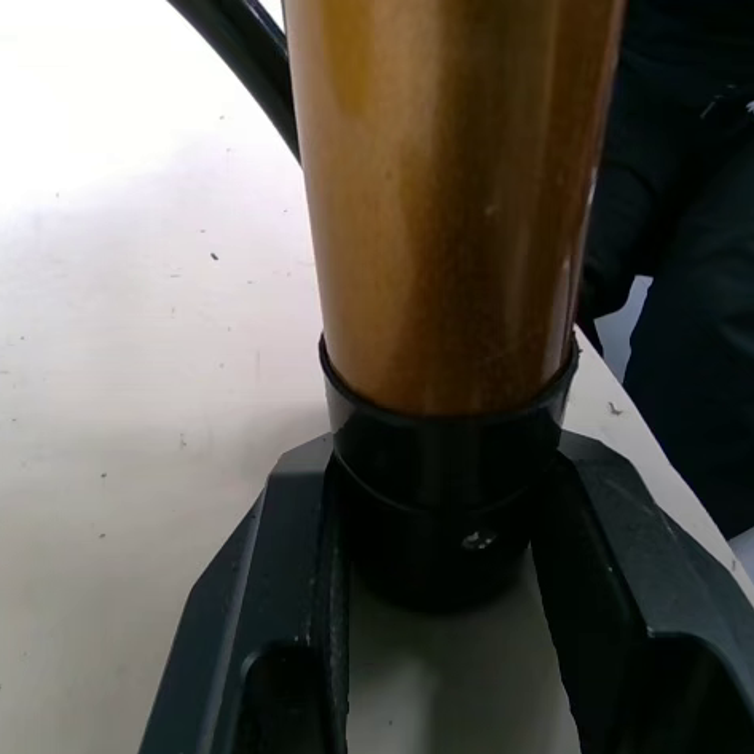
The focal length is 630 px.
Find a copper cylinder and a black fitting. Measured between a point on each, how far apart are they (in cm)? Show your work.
Copper cylinder: at (450, 286), depth ≈ 5.7 cm
Black fitting: at (435, 498), depth ≈ 7.2 cm
Offset in the image plane ≈ 2.2 cm
Depth offset = 7.2 - 5.7 = 1.5 cm
Distance = √(offset in the image plane² + depth offset²) = √(2.2² + 1.5²) = 2.7 cm
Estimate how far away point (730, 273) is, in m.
0.448
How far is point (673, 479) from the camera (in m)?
0.112
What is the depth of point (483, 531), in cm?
7.7
